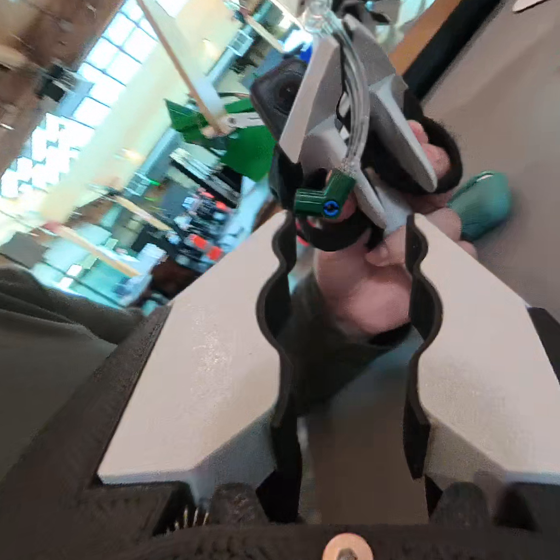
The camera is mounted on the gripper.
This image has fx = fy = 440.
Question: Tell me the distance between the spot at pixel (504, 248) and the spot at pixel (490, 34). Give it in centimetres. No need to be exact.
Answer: 42 cm.

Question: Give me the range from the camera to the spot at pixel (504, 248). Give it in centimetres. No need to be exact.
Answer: 27 cm.

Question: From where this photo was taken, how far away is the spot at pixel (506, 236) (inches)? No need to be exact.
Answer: 11 in.

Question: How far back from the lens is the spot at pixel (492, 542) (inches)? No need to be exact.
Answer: 2 in.

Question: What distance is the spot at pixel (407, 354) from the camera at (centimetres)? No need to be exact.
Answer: 31 cm.

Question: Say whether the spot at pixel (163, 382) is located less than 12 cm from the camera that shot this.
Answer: Yep.

